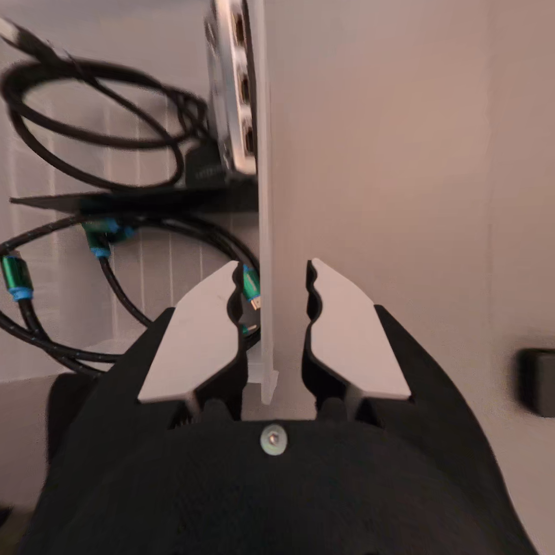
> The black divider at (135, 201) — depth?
0.192 meters.
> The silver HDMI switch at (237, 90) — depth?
0.130 meters.
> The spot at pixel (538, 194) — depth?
0.211 meters.
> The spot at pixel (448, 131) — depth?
0.210 meters.
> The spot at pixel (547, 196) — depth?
0.211 meters.
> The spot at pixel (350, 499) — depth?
0.042 meters.
